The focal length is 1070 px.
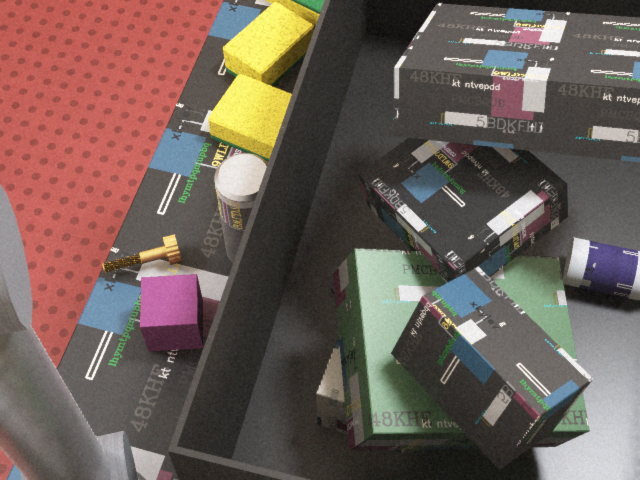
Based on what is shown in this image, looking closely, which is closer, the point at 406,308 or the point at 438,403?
the point at 438,403

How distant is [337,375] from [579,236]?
31.5 cm

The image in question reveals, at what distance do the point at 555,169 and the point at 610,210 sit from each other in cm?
7.2

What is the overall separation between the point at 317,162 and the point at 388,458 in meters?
0.306

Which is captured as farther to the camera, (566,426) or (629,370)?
(629,370)

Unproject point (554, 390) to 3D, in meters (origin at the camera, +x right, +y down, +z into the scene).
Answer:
(0.168, 0.108, 0.767)

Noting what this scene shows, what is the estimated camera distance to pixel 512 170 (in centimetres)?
89.1

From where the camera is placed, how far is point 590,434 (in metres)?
0.974

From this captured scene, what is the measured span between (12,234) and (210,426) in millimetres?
355

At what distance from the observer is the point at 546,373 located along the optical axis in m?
0.777

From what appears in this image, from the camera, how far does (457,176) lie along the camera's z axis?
89.9cm

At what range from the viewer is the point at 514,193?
2.884 feet

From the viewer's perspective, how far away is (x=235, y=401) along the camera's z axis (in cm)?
92.5

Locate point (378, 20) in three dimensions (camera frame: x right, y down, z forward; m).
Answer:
(0.065, -0.245, 1.200)

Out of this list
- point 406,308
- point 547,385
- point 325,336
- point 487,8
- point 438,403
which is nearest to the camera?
point 547,385

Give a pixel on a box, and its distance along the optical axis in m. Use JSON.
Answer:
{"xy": [464, 202], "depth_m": 0.885}

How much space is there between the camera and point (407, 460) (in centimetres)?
96.3

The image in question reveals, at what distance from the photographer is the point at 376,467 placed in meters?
0.960
